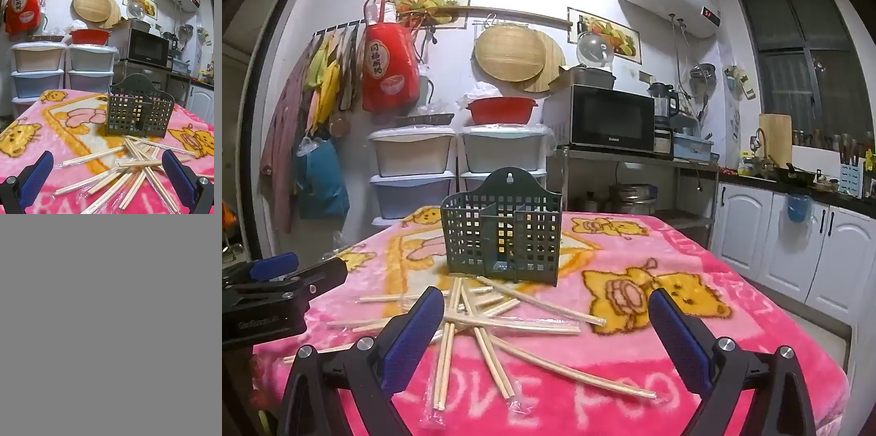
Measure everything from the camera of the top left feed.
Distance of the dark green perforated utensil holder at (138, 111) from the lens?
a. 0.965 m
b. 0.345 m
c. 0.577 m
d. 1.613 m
b. 0.345 m
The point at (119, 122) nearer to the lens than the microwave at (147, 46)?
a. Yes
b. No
a. Yes
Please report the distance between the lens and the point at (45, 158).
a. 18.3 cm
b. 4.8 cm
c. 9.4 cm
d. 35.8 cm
c. 9.4 cm
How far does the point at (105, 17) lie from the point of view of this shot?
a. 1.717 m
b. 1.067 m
b. 1.067 m
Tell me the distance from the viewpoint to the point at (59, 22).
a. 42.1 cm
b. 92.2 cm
b. 92.2 cm
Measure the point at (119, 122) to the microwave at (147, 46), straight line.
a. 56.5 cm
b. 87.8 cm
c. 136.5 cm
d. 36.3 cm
b. 87.8 cm
